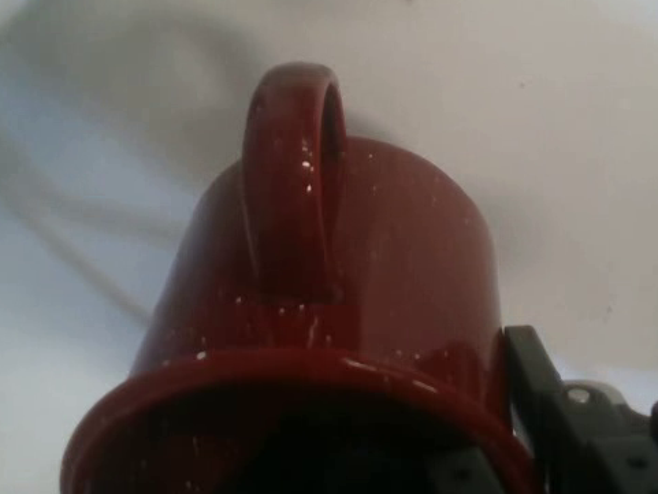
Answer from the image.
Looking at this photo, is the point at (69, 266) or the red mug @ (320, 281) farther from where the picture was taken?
The point at (69, 266).
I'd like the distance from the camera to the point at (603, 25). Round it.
24 cm.
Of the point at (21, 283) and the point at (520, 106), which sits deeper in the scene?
The point at (21, 283).
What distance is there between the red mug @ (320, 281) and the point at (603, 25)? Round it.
14 cm.
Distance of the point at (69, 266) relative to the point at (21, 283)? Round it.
2 cm.
